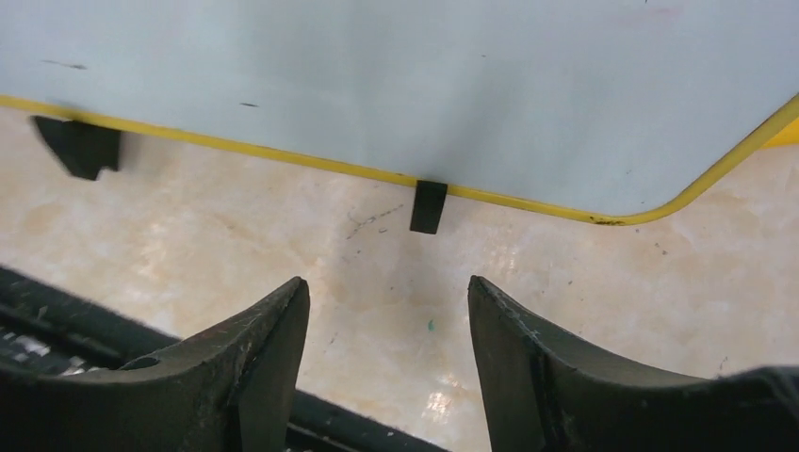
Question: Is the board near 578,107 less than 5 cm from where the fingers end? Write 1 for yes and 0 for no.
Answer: 0

